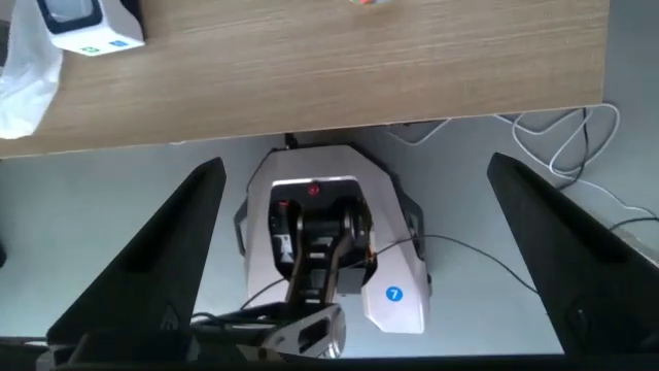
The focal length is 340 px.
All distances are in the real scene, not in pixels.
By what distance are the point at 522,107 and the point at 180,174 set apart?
3.821ft

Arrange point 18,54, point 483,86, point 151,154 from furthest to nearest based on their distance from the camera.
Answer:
point 151,154 → point 18,54 → point 483,86

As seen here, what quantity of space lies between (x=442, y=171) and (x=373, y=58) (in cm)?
72.6

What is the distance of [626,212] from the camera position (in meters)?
0.909

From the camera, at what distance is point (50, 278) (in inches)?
59.36

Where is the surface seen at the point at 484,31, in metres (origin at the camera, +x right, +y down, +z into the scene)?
(0.157, -0.152, 0.332)

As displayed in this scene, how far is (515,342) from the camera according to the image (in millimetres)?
1020

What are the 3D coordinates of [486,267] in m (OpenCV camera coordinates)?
(0.482, 0.252, 1.011)

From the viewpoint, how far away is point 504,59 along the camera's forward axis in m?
0.332

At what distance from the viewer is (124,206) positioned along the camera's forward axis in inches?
51.72

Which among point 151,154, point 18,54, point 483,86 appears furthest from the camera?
point 151,154

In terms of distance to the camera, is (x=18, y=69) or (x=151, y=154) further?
(x=151, y=154)

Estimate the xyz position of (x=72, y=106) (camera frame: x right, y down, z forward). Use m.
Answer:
(-0.368, -0.112, 0.481)

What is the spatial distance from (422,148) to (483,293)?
48.1 cm

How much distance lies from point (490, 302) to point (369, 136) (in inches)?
24.94

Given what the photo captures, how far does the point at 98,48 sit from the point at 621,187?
3.950 feet

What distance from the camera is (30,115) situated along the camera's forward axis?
0.469 meters

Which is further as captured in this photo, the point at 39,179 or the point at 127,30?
the point at 39,179

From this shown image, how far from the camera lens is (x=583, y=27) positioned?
0.312 metres

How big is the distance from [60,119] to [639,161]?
1.298 metres

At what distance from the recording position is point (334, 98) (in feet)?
1.255

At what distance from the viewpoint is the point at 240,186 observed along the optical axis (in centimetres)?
118.3

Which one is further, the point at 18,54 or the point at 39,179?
the point at 39,179
